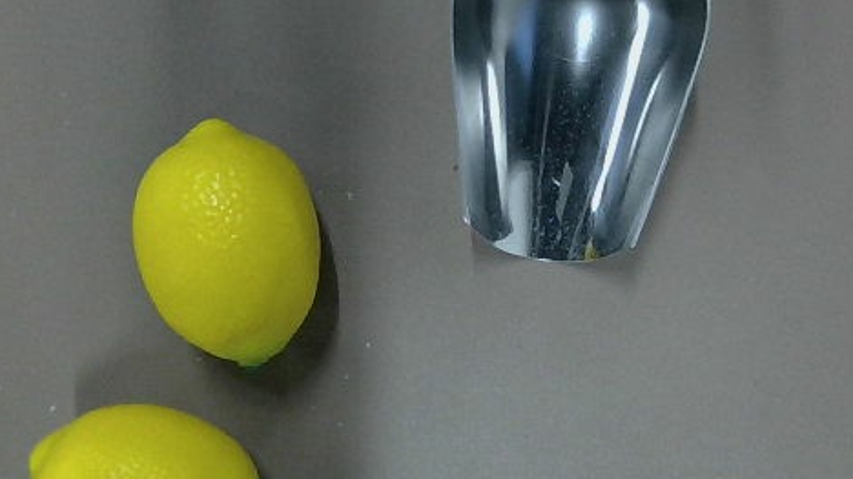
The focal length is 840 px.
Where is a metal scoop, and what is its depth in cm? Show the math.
Location: (580, 2)
Edges: (454, 20), (706, 20)
Span in the image = 706 − 454 = 252 px
Actual span ≈ 9.6 cm
Depth = focal length × actual span / span in the image = 840 × 9.6 / 252 = 32.0 cm
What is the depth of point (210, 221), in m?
0.29
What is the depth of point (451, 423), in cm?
36.4
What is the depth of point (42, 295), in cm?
35.7
